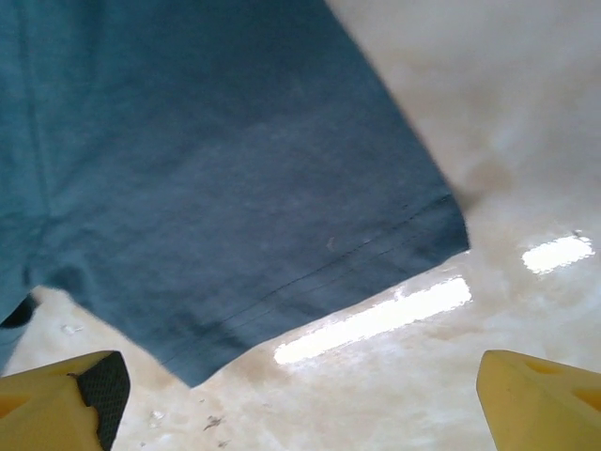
Who's farther from the camera here, point column 533, row 435 or point column 339, row 84? Use a full sentence.
=> Of point column 533, row 435 and point column 339, row 84, the one sitting further away is point column 339, row 84.
Does point column 561, row 133 appear deeper in the image than point column 274, row 357? Yes or no?
=> no
am i right that point column 186, row 31 is further from camera than point column 127, row 427
Yes or no?
=> no
